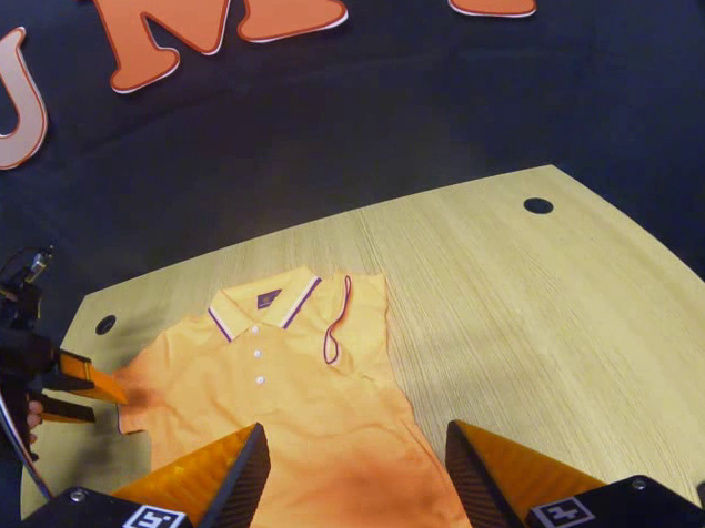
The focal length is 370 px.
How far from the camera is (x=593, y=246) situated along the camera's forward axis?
436mm

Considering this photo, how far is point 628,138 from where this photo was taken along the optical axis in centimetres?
53.8

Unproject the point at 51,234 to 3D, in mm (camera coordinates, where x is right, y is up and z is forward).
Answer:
(-606, 80, 528)

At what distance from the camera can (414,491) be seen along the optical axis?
24.6 cm

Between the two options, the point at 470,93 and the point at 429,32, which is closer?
the point at 429,32

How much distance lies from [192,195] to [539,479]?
2.031 ft

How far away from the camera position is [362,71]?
44.5cm

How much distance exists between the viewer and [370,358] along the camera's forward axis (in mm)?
375

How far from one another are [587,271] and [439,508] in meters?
0.374

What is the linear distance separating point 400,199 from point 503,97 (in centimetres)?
28.7

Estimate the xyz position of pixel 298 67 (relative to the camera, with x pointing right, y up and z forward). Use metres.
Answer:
(-0.073, 0.314, 0.424)

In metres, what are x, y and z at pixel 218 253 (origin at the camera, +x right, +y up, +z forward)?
(-0.258, 0.025, 0.652)

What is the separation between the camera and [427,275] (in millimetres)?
476

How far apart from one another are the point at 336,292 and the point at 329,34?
0.408 m

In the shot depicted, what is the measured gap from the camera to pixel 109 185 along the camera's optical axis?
49.9cm

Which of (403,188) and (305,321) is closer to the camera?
(305,321)

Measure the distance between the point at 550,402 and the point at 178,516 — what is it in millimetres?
335

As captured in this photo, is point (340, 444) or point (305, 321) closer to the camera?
point (340, 444)

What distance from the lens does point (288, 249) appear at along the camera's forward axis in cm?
60.6

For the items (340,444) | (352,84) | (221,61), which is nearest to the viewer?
(340,444)

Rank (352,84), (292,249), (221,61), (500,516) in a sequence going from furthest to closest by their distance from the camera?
1. (292,249)
2. (352,84)
3. (221,61)
4. (500,516)

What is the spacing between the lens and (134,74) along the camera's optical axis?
367mm

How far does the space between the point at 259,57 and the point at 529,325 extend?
518 mm
